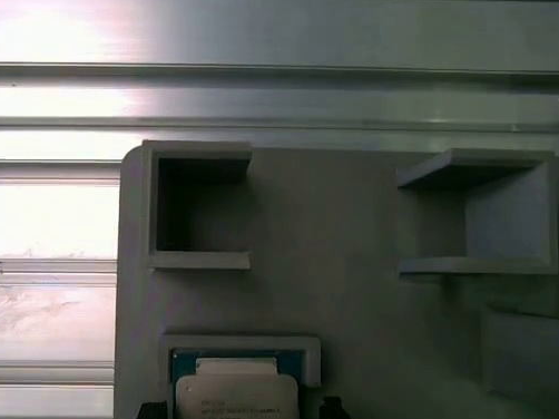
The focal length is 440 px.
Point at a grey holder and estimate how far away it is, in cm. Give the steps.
Location: (494, 195)
Opposite edges: (477, 149), (477, 273)
Size in the image = 273 - 149 = 124 px
Physical size ≈ 3.9 cm
Distance from the camera = focal length · physical size / size in the image = 440 · 3.9 / 124 = 13.8 cm
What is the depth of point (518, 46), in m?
0.184
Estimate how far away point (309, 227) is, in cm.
17.1
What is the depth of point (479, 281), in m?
0.171
